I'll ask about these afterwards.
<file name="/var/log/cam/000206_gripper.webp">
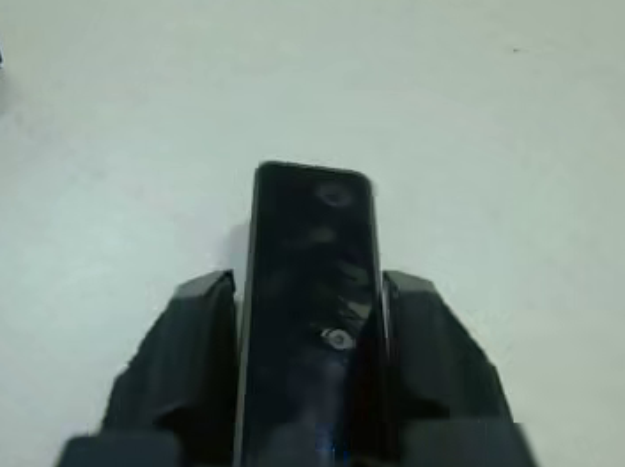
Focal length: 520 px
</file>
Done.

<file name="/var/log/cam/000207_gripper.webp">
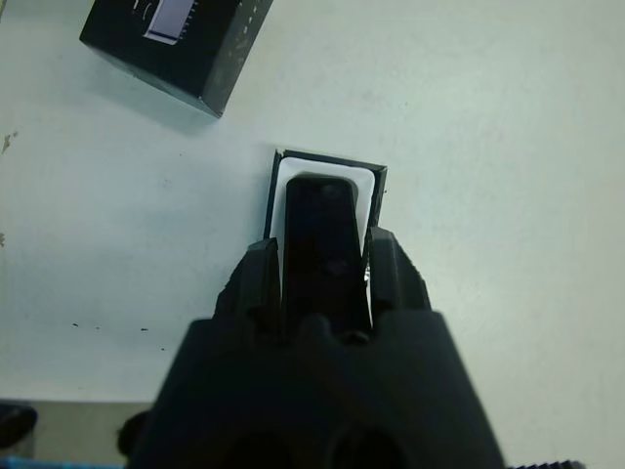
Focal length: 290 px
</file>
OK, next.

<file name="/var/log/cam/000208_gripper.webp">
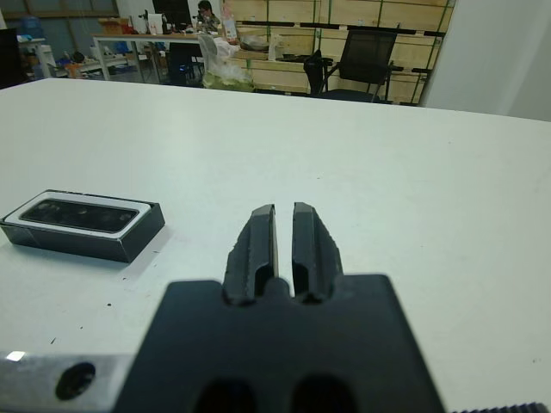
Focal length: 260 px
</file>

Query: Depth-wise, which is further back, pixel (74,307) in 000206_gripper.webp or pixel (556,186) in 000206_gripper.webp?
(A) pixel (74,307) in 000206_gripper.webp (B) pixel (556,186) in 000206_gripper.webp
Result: (B)
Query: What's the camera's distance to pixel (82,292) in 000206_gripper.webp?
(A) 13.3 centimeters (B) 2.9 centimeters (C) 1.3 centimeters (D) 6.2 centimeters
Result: (A)
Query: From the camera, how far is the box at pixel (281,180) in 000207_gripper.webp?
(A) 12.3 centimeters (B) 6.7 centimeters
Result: (A)
